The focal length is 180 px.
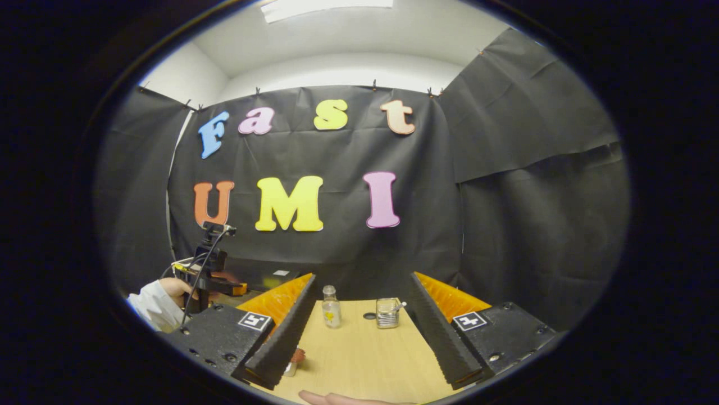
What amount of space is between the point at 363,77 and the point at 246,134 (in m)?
0.96

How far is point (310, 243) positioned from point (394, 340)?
0.61 meters

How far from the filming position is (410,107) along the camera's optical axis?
97.0 cm

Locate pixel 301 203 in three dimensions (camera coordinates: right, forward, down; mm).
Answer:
(-295, 855, -16)

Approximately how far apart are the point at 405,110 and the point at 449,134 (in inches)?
12.55

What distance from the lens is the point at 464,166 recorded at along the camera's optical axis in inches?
31.96

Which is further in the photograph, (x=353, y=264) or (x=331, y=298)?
(x=353, y=264)

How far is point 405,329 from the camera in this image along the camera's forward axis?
1.503ft

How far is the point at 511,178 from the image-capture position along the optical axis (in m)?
0.52

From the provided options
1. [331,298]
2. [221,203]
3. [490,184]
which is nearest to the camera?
[331,298]

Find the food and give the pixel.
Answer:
[298, 355]

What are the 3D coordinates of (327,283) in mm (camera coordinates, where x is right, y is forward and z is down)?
(-167, 814, 433)

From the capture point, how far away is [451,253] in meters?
0.84

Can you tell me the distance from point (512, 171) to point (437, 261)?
2.028 feet

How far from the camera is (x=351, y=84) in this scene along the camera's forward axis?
101.5cm

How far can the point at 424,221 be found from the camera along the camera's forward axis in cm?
87.7

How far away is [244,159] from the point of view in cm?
82.8

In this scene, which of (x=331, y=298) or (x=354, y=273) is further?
(x=354, y=273)
